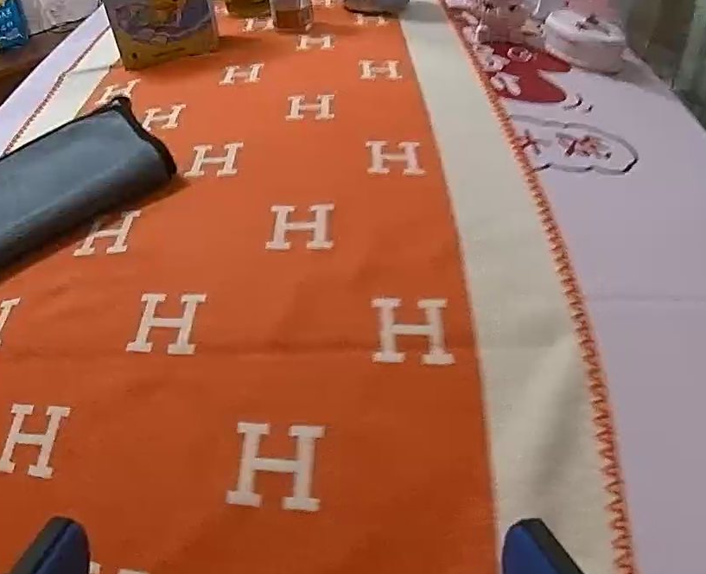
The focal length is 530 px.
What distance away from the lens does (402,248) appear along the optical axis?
349mm

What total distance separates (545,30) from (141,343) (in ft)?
1.95

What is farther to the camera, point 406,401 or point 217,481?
point 406,401

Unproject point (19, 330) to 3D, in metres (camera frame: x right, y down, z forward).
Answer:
(-0.229, 0.023, 0.312)

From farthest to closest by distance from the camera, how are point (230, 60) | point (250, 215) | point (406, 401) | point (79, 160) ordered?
1. point (230, 60)
2. point (79, 160)
3. point (250, 215)
4. point (406, 401)

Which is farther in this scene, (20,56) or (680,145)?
(20,56)

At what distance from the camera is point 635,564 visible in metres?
0.21

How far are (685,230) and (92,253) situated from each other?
0.47m

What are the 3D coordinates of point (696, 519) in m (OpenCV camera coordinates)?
(0.189, 0.113, 0.219)

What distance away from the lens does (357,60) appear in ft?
1.83

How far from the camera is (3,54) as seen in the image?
1.97 metres

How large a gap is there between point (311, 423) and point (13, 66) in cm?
237.3

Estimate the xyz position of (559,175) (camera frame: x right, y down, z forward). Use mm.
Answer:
(170, -95, 409)

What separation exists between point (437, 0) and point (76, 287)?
2.191 ft

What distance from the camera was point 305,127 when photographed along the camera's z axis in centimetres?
45.8

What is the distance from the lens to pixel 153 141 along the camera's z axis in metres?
0.41

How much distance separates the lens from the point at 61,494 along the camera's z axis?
0.770 ft

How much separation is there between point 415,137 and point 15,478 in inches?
15.45

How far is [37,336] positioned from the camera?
0.31 meters

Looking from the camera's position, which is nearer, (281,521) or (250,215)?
(281,521)

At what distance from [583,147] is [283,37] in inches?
15.21

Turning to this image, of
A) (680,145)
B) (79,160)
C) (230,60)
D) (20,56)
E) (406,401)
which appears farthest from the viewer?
(20,56)

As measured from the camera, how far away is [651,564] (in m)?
0.20
